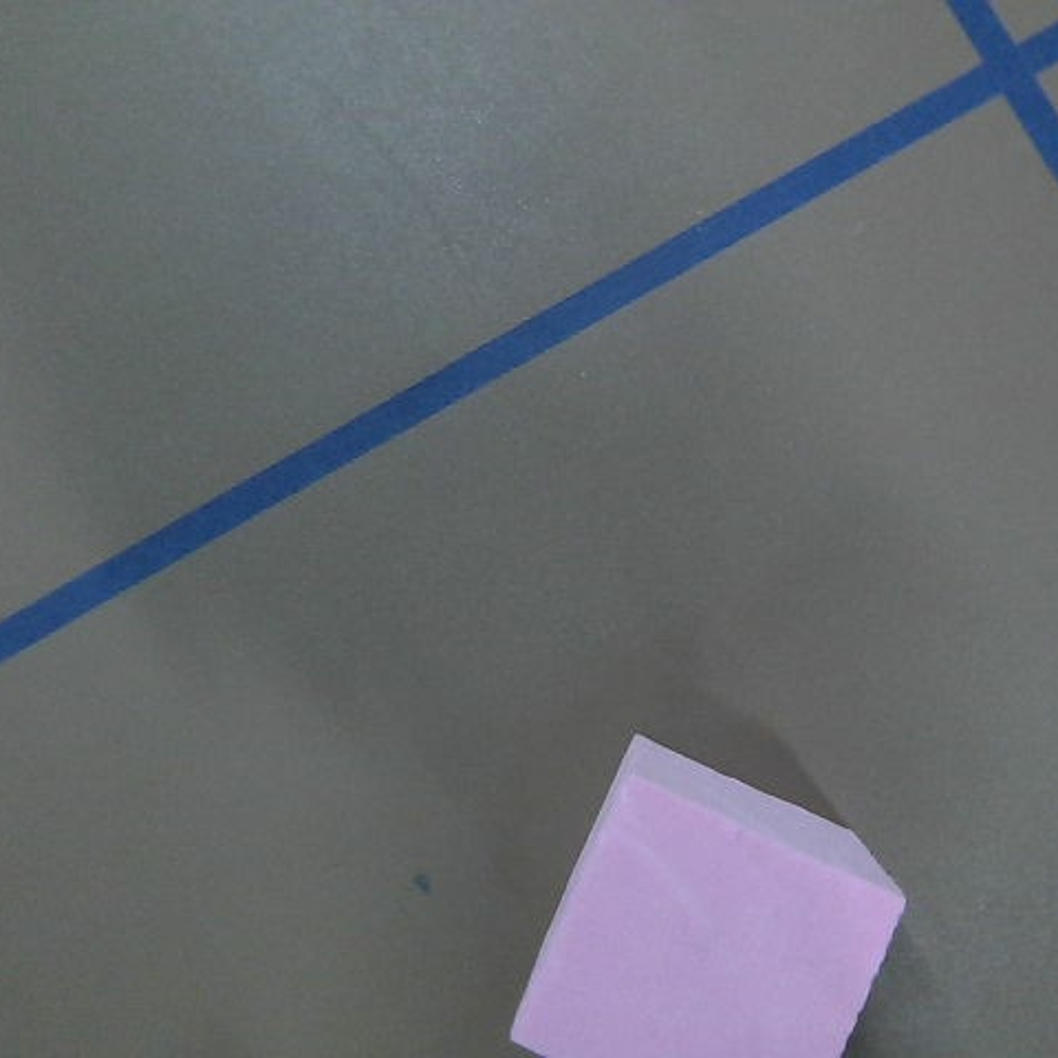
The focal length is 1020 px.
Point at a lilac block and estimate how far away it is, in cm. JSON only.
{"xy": [724, 924], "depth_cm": 20.9}
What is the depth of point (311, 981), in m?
0.271
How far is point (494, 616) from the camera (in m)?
0.277
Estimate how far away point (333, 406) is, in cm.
28.3
